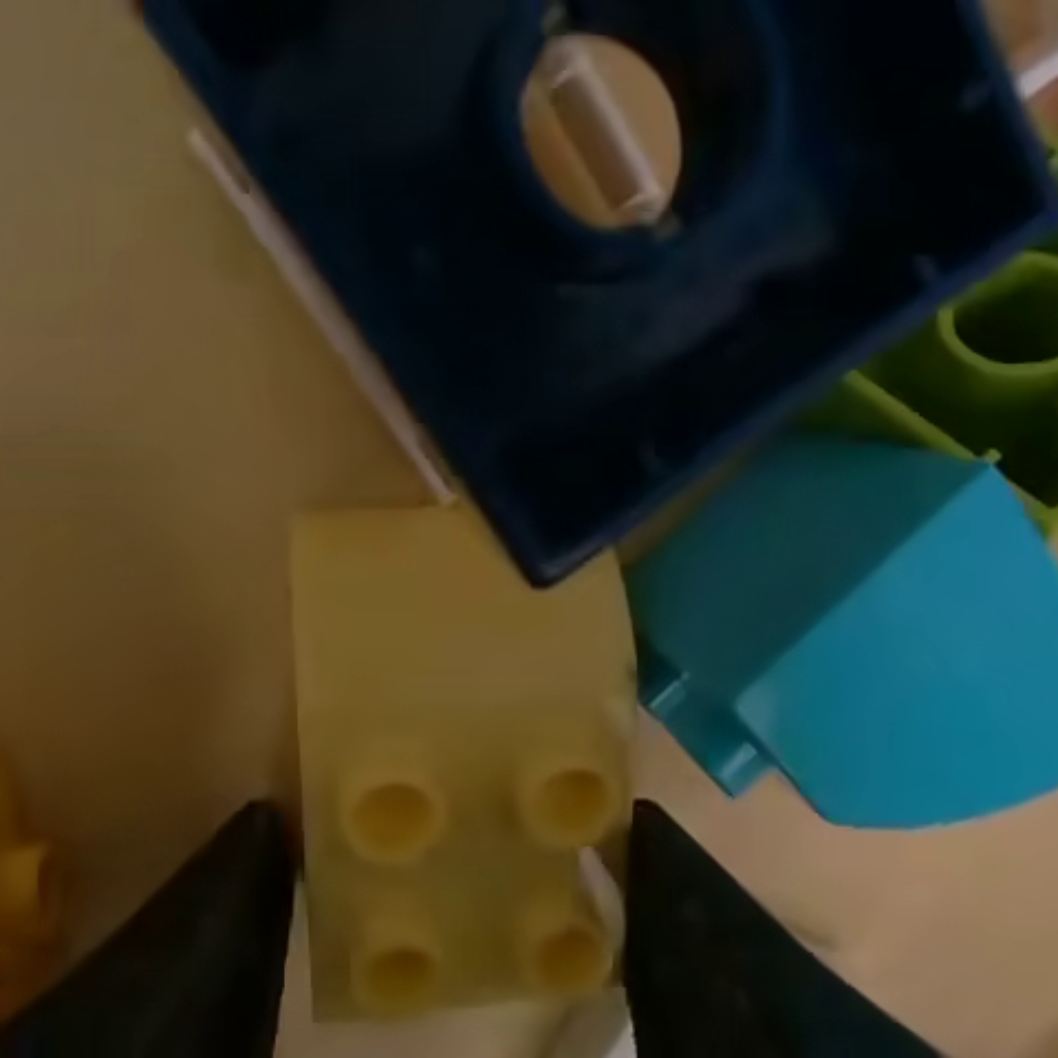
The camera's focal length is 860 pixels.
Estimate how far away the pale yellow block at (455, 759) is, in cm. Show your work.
Actual size ≈ 2.9 cm
Edge pixels: (303, 767), (624, 751)
Apparent size = sqrt((624 - 303)^2 + (767 - 751)^2) = 321 px
Distance = focal length * actual size / apparent size = 860 * 2.9 / 321 = 7.8 cm
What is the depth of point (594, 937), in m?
0.08
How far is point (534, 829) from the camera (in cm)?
7.7
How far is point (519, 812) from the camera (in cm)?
7.7
